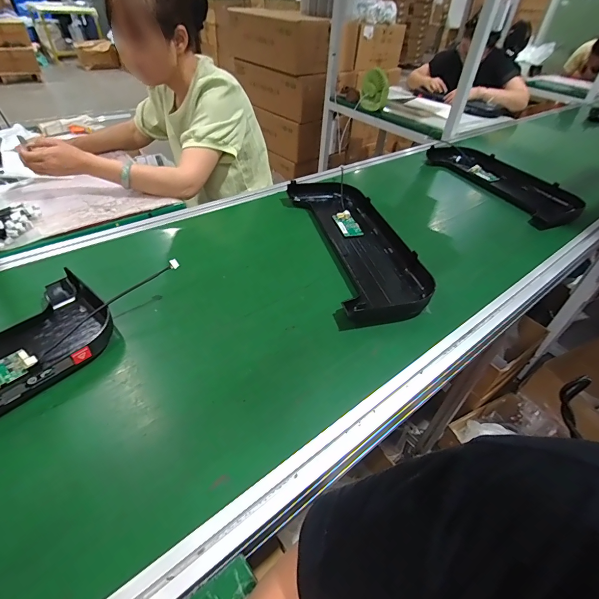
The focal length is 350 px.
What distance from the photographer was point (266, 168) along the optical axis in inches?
43.12

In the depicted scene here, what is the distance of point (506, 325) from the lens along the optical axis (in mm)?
675

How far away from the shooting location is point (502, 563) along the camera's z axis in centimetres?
15.0

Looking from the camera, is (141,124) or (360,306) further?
(141,124)

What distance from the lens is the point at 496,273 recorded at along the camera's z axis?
0.77m

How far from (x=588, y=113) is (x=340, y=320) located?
7.097ft

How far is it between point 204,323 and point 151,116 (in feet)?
2.74

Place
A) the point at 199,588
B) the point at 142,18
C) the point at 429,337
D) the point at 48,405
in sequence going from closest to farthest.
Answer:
the point at 199,588 → the point at 48,405 → the point at 429,337 → the point at 142,18

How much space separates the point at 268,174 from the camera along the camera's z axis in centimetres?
111.1

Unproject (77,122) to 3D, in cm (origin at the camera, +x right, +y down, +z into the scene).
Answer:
(-76.6, -61.0, 121.1)

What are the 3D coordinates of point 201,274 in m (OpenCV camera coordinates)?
(-0.189, -0.049, 0.681)

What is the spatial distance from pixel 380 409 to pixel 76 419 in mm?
412

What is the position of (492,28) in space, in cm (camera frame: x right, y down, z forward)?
(66.7, -93.8, 119.1)

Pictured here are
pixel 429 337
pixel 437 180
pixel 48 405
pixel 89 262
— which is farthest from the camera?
pixel 437 180

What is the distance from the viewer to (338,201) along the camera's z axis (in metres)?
0.94

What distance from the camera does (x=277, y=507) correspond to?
0.40m

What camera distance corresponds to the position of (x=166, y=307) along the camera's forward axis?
0.62 m

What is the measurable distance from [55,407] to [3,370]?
10.0 cm

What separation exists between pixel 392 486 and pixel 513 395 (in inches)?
51.07

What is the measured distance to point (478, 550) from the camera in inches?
6.22

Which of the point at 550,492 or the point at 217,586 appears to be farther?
the point at 217,586

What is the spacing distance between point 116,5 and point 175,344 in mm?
758

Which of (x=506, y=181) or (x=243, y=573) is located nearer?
(x=243, y=573)
